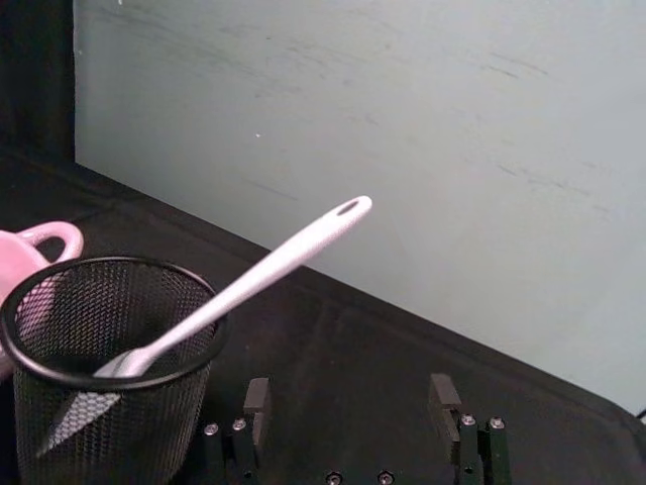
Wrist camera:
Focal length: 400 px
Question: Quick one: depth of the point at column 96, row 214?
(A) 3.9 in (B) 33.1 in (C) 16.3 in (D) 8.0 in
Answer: (C)

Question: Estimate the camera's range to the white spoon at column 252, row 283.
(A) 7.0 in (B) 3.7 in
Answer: (A)

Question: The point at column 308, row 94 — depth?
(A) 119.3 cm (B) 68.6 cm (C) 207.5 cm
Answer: (B)

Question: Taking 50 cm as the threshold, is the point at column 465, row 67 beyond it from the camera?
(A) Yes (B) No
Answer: (A)

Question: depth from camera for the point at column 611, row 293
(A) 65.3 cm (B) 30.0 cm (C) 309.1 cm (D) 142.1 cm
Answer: (A)

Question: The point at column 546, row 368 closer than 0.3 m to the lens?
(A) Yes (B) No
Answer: (B)

